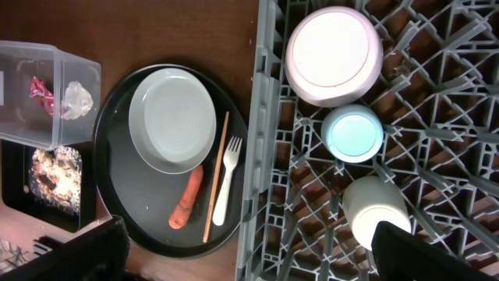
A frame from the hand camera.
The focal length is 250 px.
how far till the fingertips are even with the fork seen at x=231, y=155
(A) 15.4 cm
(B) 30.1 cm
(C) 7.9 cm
B
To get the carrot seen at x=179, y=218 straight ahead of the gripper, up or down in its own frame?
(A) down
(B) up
A
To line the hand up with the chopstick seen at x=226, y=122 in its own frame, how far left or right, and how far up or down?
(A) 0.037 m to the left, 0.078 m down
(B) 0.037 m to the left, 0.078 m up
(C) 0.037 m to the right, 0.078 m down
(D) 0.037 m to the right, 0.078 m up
A
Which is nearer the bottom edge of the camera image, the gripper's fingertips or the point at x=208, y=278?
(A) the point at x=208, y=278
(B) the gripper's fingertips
A
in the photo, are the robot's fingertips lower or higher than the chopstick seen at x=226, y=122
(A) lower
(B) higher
A
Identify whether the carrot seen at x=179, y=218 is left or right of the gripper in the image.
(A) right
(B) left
B
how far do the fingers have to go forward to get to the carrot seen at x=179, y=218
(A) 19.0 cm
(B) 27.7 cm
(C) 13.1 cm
B
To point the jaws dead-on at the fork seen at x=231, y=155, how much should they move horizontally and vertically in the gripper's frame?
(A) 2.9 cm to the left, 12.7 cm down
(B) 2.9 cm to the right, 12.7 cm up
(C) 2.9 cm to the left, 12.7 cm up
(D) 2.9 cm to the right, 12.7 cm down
A
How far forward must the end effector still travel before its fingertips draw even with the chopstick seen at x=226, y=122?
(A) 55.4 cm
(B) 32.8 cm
B
